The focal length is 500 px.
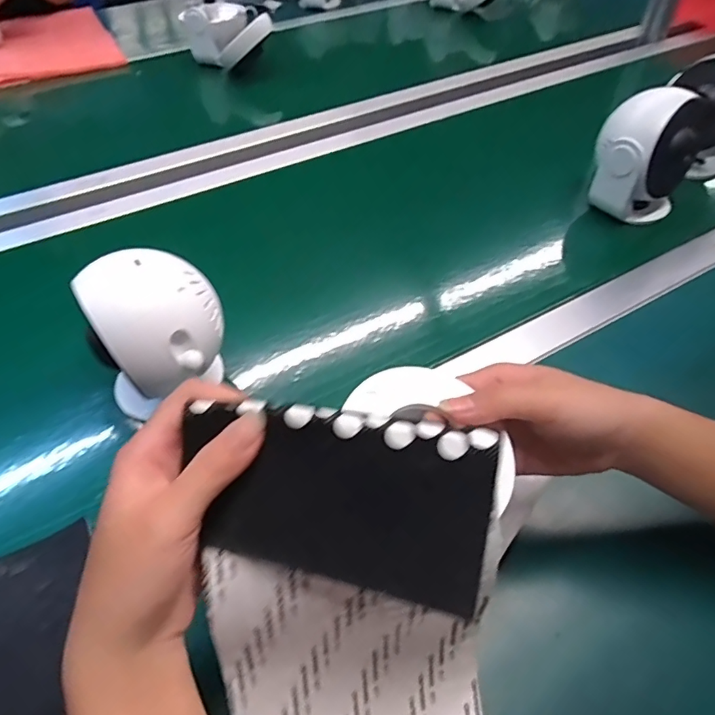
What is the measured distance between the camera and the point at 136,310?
1.156ft

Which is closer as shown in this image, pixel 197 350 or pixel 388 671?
pixel 388 671

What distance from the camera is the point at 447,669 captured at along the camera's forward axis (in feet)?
0.902

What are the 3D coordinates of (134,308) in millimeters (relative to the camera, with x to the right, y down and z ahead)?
(-158, -35, 352)

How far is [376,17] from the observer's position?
121.6 cm

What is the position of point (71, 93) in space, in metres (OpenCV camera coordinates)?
(-0.571, -0.527, 0.993)

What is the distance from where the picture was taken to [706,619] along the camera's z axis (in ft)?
1.091

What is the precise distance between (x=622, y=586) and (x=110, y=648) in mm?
333

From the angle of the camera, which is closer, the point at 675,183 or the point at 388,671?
the point at 388,671

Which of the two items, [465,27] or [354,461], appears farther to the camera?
[465,27]

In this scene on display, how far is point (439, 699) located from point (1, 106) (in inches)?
48.89

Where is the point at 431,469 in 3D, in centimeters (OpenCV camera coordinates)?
(3.0, 4.5, 19.9)

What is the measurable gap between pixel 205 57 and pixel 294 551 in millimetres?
984

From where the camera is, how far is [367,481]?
0.662 feet

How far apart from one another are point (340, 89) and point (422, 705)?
1.365 metres

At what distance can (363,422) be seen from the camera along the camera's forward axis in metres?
0.206

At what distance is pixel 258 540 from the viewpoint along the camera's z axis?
21.2 centimetres

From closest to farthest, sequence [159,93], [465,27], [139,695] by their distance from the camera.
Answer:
[139,695], [159,93], [465,27]

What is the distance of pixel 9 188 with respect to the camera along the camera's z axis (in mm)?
1085

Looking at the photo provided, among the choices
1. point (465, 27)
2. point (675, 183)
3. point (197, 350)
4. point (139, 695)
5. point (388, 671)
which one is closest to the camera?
point (139, 695)

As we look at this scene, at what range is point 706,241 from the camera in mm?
569

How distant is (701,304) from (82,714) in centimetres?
57.7

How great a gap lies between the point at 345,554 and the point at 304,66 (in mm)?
1354
